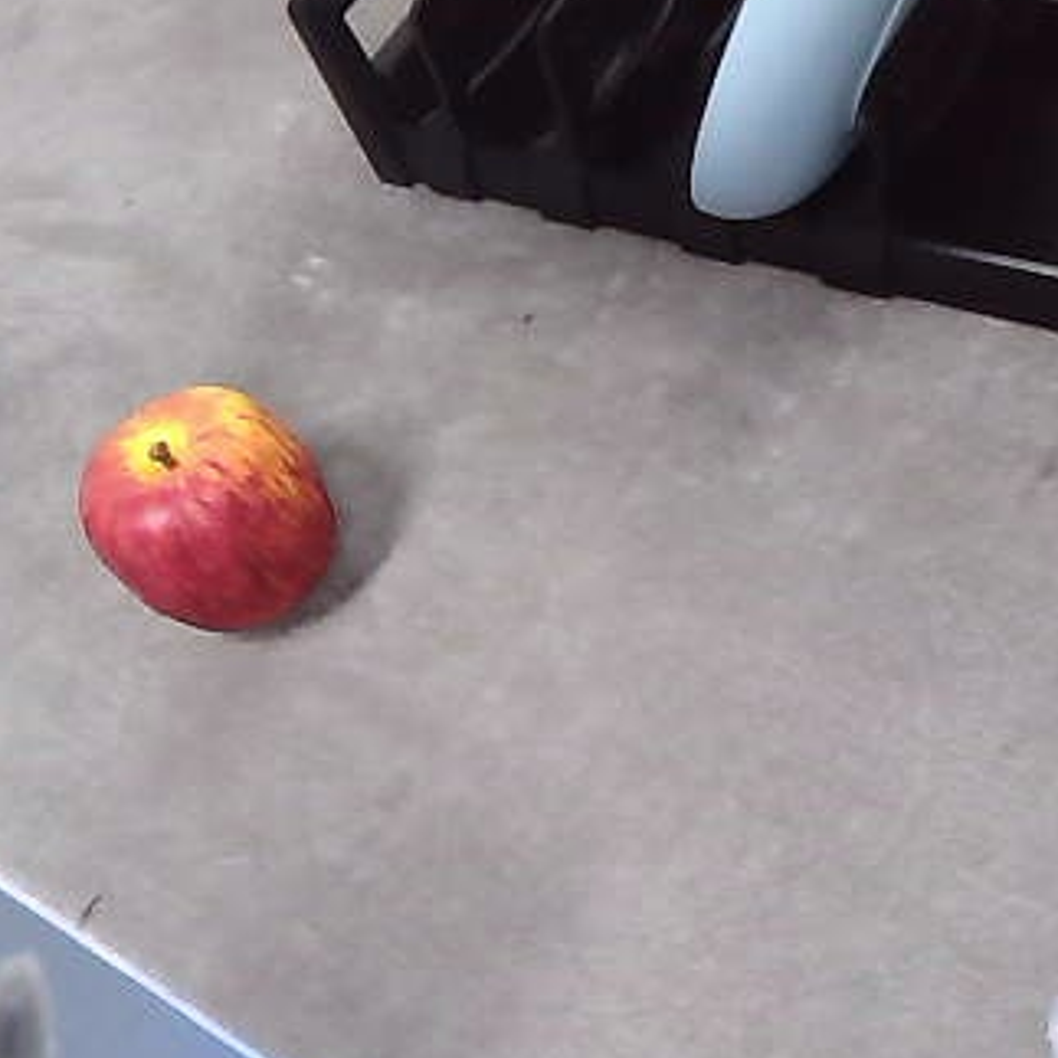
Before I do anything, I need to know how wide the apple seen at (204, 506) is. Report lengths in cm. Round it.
8
